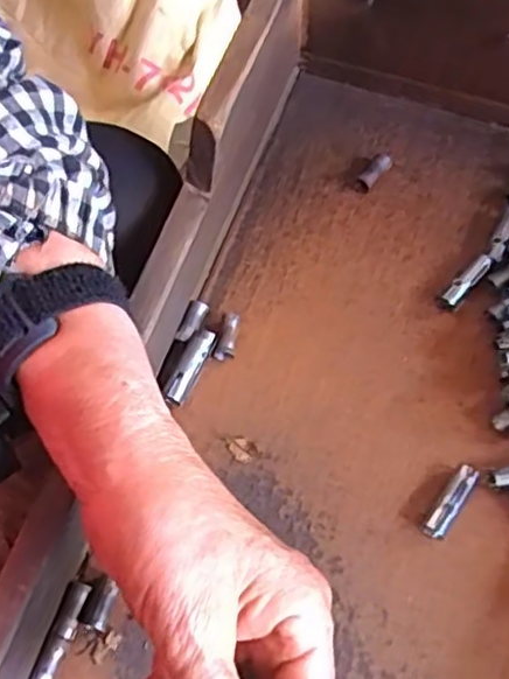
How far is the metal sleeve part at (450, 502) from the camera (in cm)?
36.1
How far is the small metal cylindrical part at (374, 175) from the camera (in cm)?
44.4
